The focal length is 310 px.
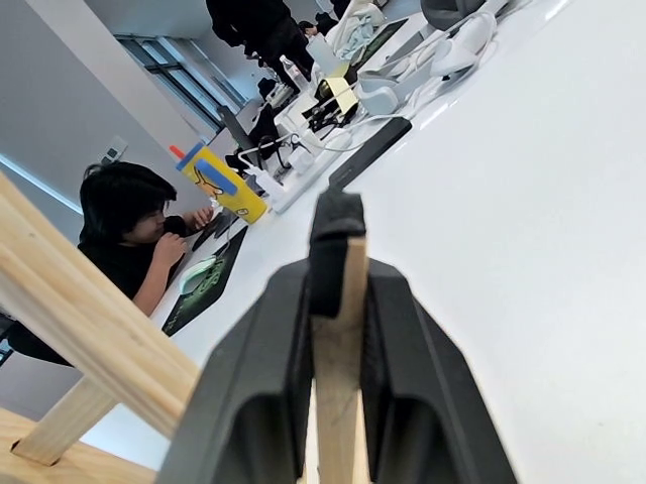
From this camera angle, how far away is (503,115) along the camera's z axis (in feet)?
1.04

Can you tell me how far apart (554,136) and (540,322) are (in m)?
0.17

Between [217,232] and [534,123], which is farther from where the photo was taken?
[217,232]

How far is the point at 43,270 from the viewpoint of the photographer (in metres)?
0.13

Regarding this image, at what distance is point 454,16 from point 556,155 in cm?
48.0

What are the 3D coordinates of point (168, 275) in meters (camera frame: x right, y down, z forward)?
(-0.544, 0.070, 1.038)

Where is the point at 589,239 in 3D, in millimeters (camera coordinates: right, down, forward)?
(152, -9, 179)

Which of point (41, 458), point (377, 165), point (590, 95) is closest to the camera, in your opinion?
point (41, 458)

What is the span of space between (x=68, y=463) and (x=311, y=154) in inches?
21.79

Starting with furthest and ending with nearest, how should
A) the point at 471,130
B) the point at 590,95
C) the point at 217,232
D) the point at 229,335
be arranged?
the point at 217,232
the point at 471,130
the point at 590,95
the point at 229,335

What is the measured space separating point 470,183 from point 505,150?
0.132ft

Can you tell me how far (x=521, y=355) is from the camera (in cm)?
16.6

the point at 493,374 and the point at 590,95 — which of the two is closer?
the point at 493,374

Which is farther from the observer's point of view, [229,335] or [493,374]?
[493,374]

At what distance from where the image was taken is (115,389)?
153 mm

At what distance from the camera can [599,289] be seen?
160 mm

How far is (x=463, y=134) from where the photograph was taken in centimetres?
34.7

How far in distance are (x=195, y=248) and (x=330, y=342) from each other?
1125 mm

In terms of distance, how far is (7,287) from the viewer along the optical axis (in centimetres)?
12.8

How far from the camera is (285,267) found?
0.09m

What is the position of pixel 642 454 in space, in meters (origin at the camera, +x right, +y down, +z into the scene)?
(0.120, 0.077, 0.113)

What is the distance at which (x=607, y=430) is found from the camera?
125 millimetres

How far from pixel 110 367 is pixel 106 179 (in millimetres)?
1004
